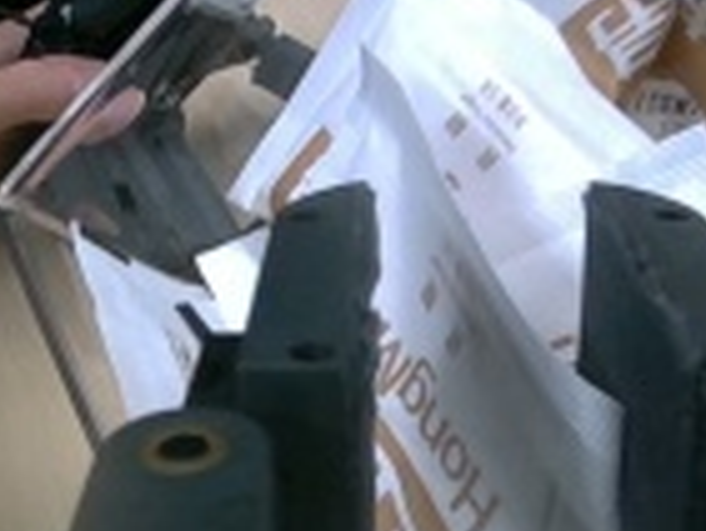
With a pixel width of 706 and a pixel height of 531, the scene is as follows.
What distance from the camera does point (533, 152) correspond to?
0.12 metres

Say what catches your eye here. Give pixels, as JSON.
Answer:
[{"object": "white packet", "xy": [503, 438]}]

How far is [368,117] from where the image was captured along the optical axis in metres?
0.15

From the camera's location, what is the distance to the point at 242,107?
425 mm

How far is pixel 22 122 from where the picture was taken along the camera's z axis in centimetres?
36.0

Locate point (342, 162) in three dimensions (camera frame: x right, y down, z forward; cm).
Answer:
(-0.1, -1.5, 15.3)

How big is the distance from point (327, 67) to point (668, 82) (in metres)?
0.05

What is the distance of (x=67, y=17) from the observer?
35.3 centimetres

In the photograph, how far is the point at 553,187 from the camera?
11.4 centimetres

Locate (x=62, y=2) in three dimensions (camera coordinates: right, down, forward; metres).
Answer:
(-0.097, -0.088, 0.361)

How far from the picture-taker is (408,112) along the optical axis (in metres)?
0.14

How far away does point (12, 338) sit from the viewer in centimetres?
41.2
